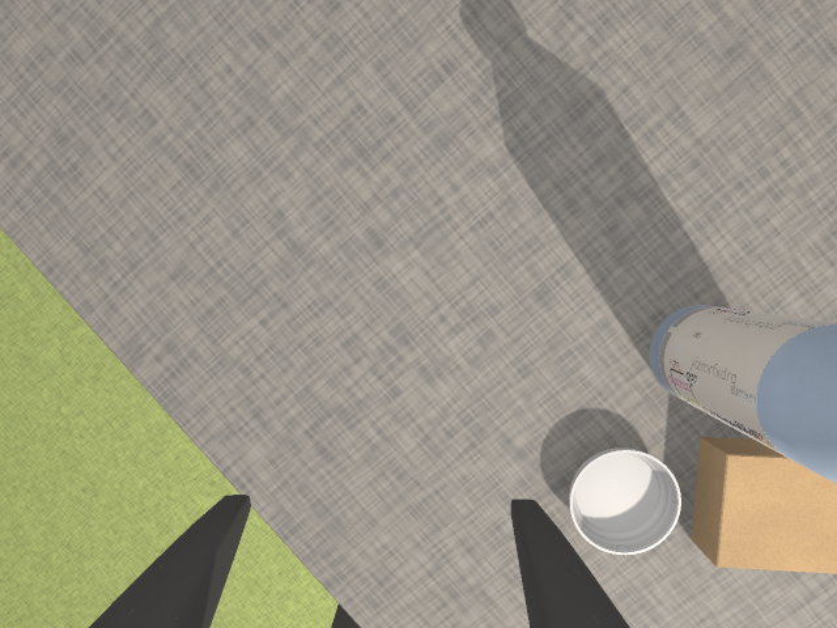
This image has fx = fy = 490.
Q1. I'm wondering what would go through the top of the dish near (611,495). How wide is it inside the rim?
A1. 2.8 inches.

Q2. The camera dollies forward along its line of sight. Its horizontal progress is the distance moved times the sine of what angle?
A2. 6°.

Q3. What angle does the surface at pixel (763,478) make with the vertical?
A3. 90°.

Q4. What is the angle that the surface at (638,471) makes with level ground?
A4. 0°.

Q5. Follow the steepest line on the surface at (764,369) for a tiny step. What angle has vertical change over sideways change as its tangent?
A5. 89°.

